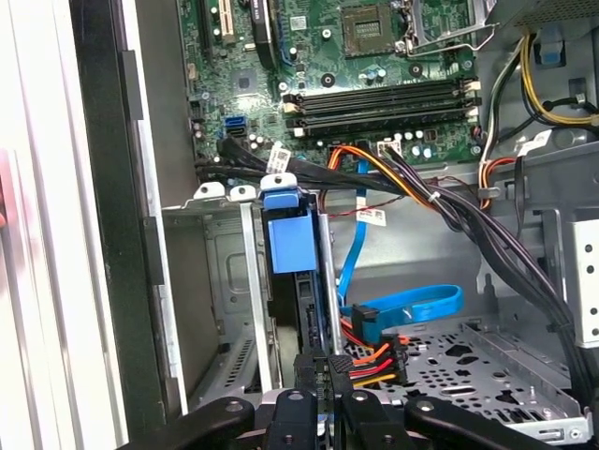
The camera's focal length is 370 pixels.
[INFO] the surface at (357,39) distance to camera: 12.4 in.
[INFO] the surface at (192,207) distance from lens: 7.6 in.
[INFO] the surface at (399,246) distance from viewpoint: 13.3 in.
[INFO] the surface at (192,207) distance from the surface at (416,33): 9.7 in.
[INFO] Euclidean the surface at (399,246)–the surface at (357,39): 7.2 in.
